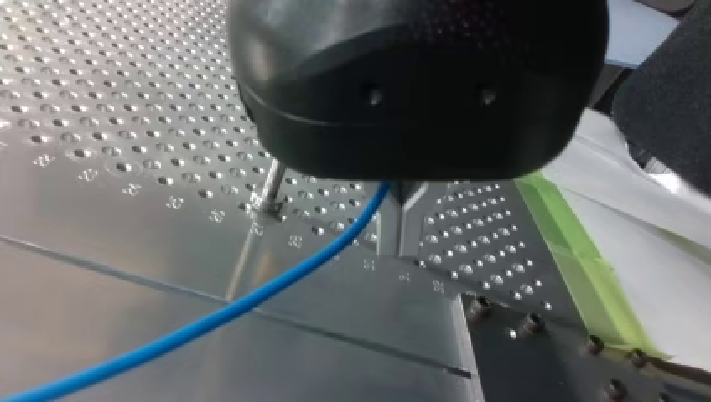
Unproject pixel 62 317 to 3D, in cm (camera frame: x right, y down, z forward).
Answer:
(-10.1, 3.4, 17.2)

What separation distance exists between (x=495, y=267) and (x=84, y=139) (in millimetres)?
236

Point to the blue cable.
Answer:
(252, 302)

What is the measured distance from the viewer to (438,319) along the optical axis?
0.815ft

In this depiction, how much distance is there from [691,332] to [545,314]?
0.428 ft

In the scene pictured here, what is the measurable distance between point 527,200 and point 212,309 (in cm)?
29.3

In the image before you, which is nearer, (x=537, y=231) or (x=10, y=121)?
(x=10, y=121)

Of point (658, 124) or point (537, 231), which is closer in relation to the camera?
point (537, 231)

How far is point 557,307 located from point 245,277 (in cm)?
18.4

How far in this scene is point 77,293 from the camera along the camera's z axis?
18.2 cm

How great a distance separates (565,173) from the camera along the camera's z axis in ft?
1.710

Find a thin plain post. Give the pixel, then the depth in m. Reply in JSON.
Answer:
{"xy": [270, 190], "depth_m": 0.263}

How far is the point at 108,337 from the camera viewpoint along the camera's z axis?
173 millimetres

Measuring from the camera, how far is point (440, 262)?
0.953ft

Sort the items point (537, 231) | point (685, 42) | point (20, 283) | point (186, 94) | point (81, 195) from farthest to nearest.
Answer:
1. point (685, 42)
2. point (537, 231)
3. point (186, 94)
4. point (81, 195)
5. point (20, 283)

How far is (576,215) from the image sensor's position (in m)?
0.431

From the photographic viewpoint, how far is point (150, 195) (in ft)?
0.789

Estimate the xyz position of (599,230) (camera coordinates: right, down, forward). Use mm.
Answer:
(197, 11, 423)

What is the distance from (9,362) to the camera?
153 mm
